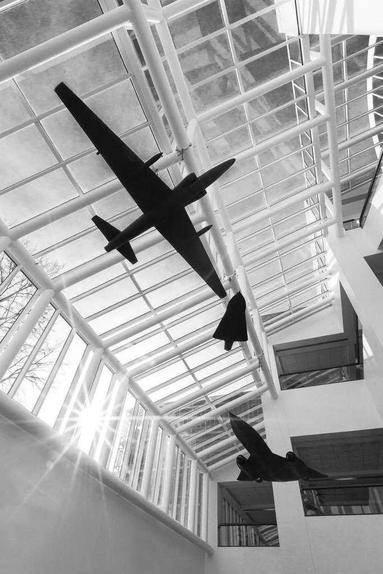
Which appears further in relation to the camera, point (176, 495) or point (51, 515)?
point (176, 495)

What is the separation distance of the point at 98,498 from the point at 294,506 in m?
9.62

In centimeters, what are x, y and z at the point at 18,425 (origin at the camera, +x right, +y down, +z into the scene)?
(-338, 269, 766)

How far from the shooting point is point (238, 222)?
1642 centimetres

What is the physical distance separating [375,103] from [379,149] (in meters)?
2.69

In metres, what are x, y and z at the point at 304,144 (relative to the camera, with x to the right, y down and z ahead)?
(4.58, -5.80, 15.95)

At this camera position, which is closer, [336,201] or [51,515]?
[51,515]

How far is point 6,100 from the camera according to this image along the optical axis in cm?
796

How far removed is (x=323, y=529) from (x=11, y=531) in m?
12.6

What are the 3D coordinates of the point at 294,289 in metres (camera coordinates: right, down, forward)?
(5.54, 0.14, 21.08)

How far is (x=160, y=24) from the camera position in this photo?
938 cm

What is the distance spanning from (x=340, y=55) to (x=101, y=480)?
15639 millimetres

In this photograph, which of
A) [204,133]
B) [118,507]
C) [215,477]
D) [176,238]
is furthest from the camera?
[215,477]

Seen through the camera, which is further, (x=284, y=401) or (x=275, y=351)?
(x=275, y=351)

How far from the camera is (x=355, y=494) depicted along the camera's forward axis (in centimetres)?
1470

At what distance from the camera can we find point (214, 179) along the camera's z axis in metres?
6.46

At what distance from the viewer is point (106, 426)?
12.8m

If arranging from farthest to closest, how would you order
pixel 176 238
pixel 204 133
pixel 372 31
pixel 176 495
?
pixel 176 495 → pixel 204 133 → pixel 372 31 → pixel 176 238

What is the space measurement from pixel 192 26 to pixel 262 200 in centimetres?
726

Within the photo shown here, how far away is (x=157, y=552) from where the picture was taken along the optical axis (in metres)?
12.6

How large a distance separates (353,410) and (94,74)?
16.8 m

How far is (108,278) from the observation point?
485 inches

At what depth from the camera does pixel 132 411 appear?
15.0m
